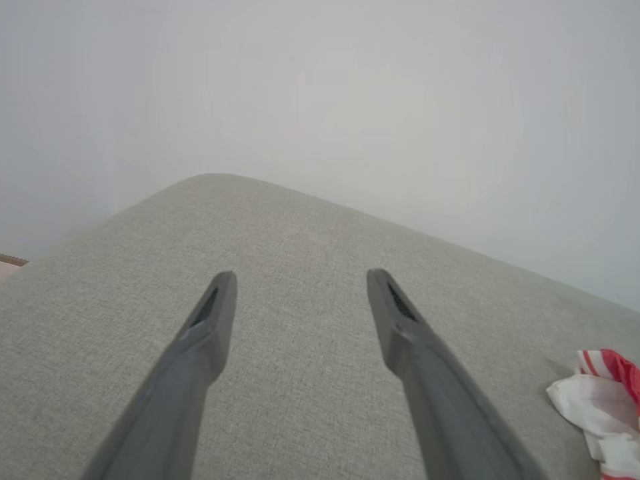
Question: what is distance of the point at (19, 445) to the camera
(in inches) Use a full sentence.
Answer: The point at (19, 445) is at a depth of 6.5 in.

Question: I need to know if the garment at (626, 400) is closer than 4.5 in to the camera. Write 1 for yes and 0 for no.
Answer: 0

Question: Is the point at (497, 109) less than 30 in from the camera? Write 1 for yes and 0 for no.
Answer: 1

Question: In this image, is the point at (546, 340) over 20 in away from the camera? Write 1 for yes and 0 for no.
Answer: 0

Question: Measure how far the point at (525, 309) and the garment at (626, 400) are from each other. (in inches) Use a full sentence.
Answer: The distance separating the point at (525, 309) and the garment at (626, 400) is roughly 4.0 in.

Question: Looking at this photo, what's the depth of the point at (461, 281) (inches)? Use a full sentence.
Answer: Measured from the camera, the point at (461, 281) is 14.1 in away.

